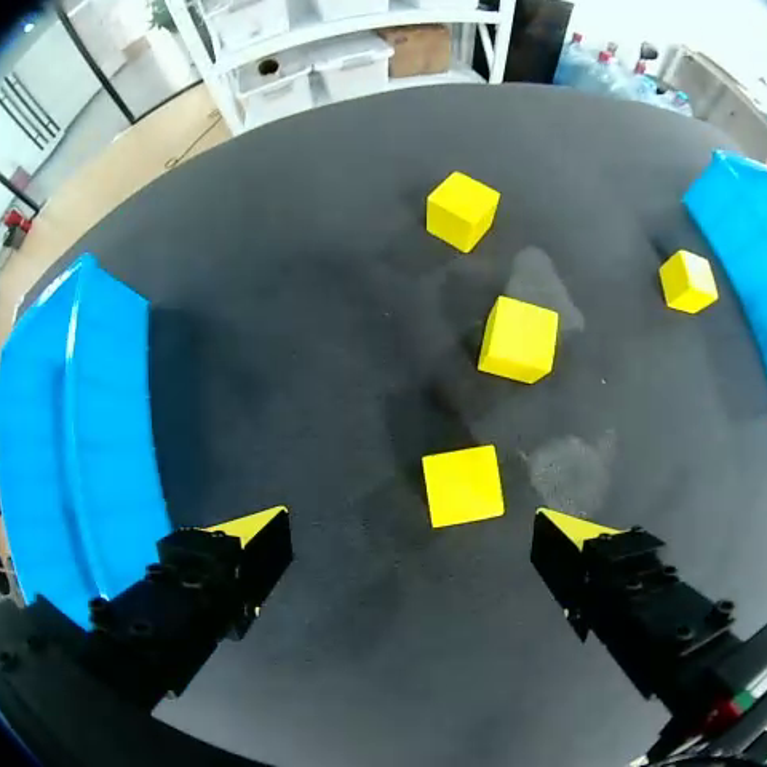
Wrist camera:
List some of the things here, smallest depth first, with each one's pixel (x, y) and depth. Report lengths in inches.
yellow cube: [460, 486], 5.2 in
yellow cube: [520, 341], 5.7 in
yellow cube: [462, 210], 6.3 in

